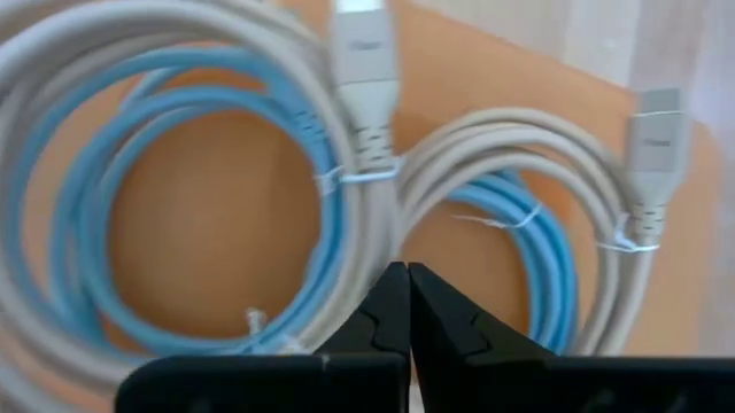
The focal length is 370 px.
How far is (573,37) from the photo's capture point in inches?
8.39

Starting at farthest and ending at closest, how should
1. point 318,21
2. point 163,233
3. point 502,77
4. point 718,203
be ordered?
1. point 718,203
2. point 502,77
3. point 318,21
4. point 163,233

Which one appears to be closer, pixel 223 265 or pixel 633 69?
pixel 223 265

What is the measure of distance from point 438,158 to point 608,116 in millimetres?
145

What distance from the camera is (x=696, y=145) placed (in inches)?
9.01

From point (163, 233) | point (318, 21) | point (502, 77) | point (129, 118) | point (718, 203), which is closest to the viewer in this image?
point (129, 118)

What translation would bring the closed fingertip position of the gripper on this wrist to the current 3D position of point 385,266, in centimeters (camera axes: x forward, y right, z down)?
(0.2, -0.6, -0.2)

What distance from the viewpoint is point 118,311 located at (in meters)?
0.141

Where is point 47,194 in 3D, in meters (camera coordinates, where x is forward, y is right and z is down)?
(0.146, -0.129, -0.006)

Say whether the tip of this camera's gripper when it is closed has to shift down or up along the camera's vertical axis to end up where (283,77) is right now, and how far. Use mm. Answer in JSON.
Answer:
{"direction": "up", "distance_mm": 58}

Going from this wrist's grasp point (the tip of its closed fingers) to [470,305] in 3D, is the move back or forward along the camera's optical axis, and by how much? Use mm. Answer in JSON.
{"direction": "back", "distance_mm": 33}

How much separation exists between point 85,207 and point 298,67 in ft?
0.329

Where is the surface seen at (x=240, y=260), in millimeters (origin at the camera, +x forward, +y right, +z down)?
(166, -58, 23)

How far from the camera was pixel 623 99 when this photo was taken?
0.218m

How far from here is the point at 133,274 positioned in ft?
0.505

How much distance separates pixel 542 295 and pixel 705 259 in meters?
0.132

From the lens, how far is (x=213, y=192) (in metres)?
0.164

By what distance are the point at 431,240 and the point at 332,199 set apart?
0.065 meters

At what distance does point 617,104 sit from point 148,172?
0.251 m

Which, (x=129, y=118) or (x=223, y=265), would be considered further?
(x=223, y=265)

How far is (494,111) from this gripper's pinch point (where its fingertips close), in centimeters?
7.7

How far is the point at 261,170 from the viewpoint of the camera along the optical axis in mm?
170

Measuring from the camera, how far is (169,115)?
0.147 meters

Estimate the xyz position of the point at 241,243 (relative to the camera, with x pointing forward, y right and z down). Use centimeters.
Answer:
(16.6, -5.8, 1.5)

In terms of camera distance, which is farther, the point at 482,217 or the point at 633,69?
the point at 633,69

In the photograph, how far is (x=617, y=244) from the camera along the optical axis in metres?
0.148

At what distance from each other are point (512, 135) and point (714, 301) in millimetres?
203
